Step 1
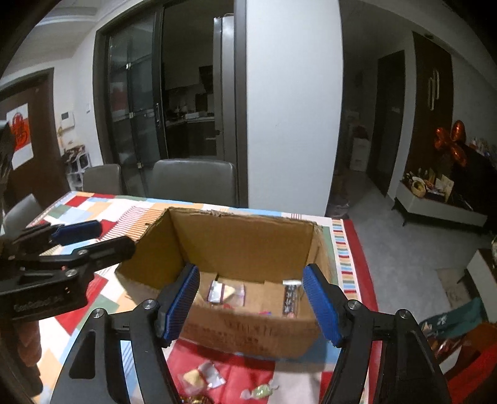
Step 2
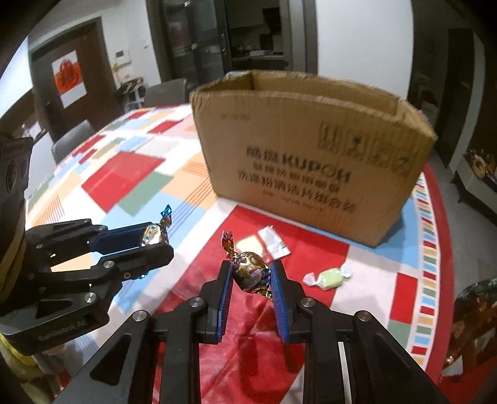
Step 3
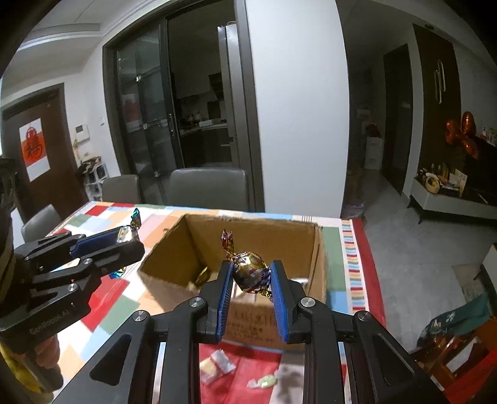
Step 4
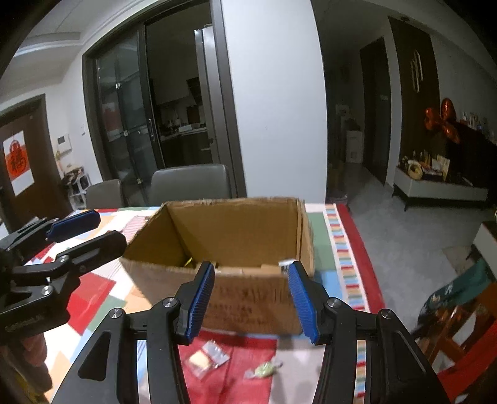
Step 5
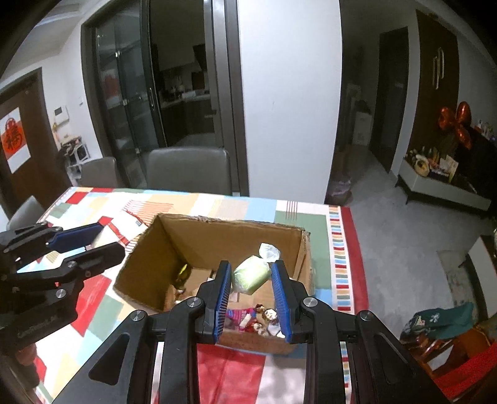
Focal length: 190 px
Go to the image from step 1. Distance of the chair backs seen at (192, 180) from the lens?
The chair backs seen at (192, 180) have a depth from the camera of 65.2 centimetres.
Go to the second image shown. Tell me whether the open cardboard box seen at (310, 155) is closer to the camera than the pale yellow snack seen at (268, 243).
Yes.
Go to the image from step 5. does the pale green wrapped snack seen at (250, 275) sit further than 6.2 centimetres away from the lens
Yes.
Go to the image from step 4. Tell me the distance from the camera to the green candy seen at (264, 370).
Looking through the camera, the green candy seen at (264, 370) is about 18.9 centimetres away.
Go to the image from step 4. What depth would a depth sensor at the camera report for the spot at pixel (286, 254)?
Seen from the camera, the spot at pixel (286, 254) lies at a depth of 33.2 centimetres.
